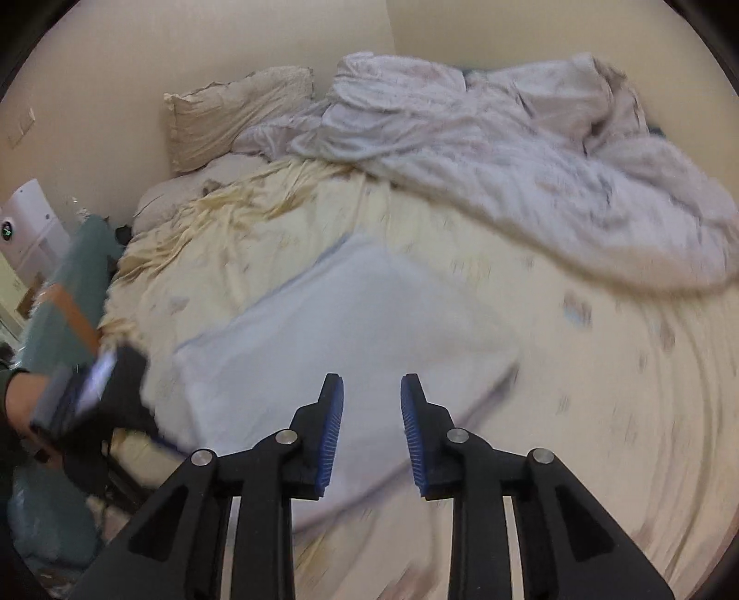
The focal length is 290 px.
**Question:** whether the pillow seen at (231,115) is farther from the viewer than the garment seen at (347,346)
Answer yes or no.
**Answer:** Yes

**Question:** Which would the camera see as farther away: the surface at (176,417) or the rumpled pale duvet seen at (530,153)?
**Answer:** rumpled pale duvet seen at (530,153)

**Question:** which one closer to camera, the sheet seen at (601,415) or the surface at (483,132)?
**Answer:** sheet seen at (601,415)

